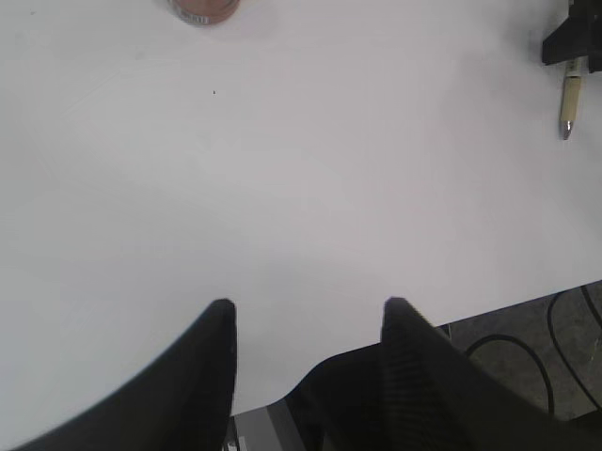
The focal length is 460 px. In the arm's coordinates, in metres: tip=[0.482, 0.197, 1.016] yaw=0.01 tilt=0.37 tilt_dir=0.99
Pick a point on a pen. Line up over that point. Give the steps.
Pen: pixel (571, 89)
Where the gripper would land: (240, 230)
Gap right in the image ≈ 0.289 m
Gap up in the image ≈ 0.120 m
Image right, in the arm's axes = (cos(yaw), sin(yaw)) = (cos(0.01), sin(0.01)) = (1.000, 0.010)
Image up, in the arm's axes = (-sin(yaw), cos(yaw)) = (-0.010, 1.000)
Move = gap right × image right + gap up × image up = 0.289 × (1.000, 0.010) + 0.120 × (-0.010, 1.000) = (0.288, 0.123) m
Target = tip + move = (0.482, 0.197) + (0.288, 0.123) = (0.770, 0.320) m
Distance to move = √(0.288² + 0.123²) = 0.313 m
Lined up already (within 0.02 m)? 0.313 ≥ 0.02, so no
